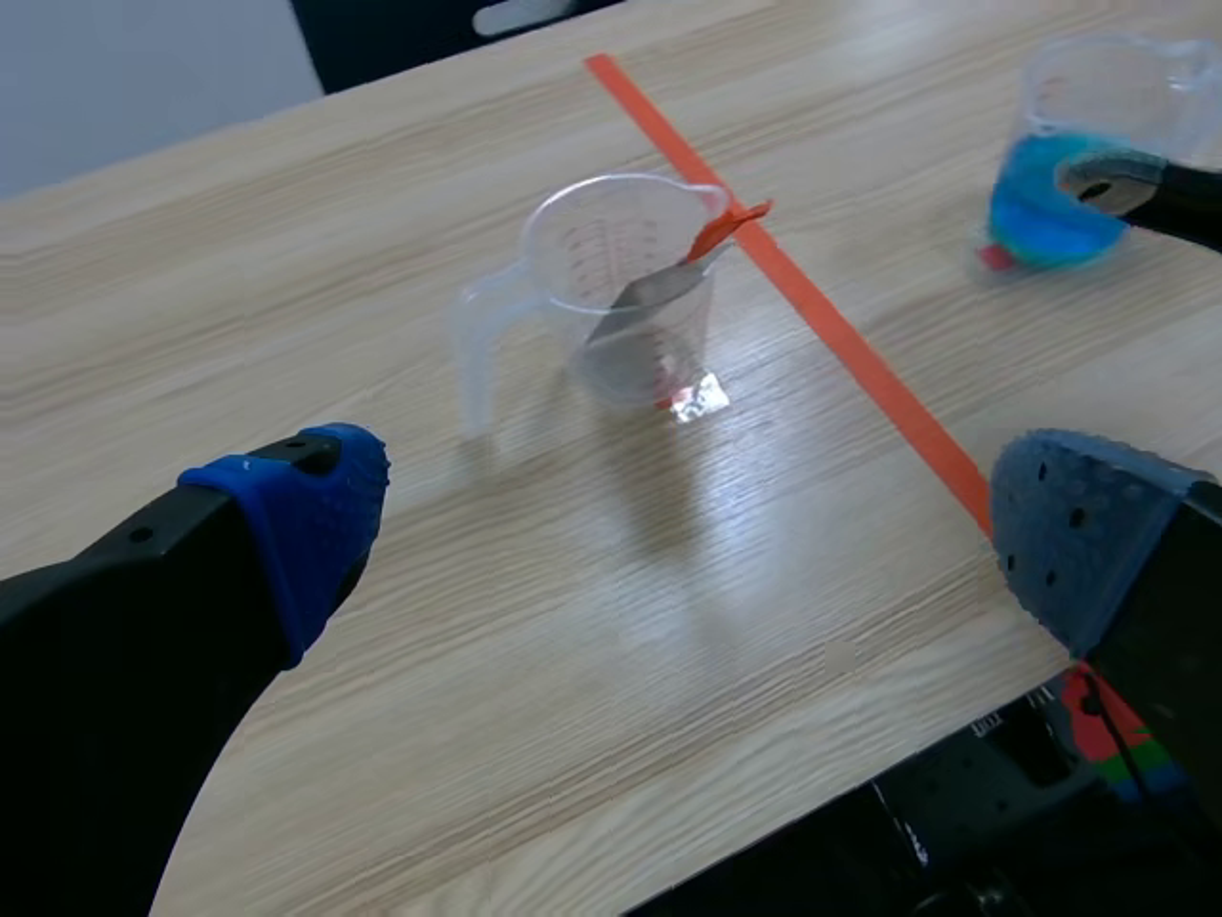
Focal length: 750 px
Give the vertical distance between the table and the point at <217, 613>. Approx. 23.9 cm
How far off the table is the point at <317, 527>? Approx. 22.9 cm
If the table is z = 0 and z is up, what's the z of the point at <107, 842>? Approx. 24.0 cm
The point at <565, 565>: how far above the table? Approx. 0.0 cm
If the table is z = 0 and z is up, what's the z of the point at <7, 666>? Approx. 25.8 cm
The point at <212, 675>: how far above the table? Approx. 23.5 cm
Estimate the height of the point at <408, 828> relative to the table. Approx. 0.0 cm
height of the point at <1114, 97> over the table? Approx. 6.3 cm
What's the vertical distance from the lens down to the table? Approx. 31.1 cm
